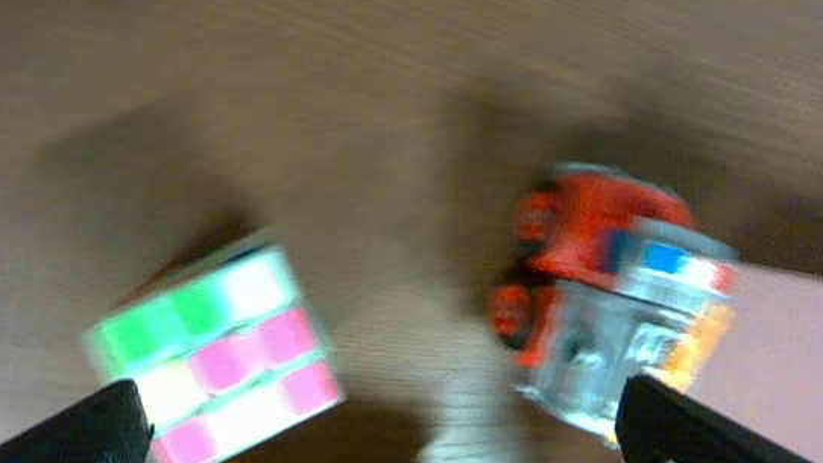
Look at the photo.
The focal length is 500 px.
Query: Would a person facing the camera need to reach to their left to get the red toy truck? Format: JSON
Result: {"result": "yes"}
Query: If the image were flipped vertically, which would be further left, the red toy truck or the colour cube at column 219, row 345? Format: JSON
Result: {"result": "the colour cube"}
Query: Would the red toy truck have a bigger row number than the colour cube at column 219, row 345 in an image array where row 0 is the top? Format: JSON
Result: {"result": "no"}
